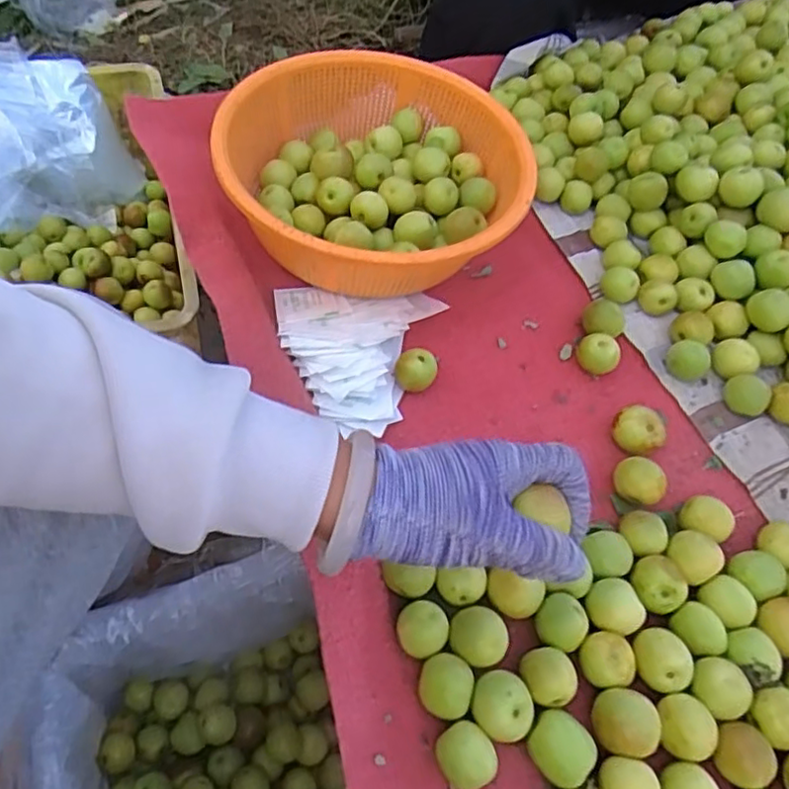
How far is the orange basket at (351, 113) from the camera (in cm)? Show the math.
Endpoints: (214, 172), (538, 172)
Real size ≈ 28.8 cm
Size in the image = 538 - 214 = 324 px
Focal length ≈ 650 px
Depth = focal length × real size / size in the image = 650 × 28.8 / 324 = 57.8 cm
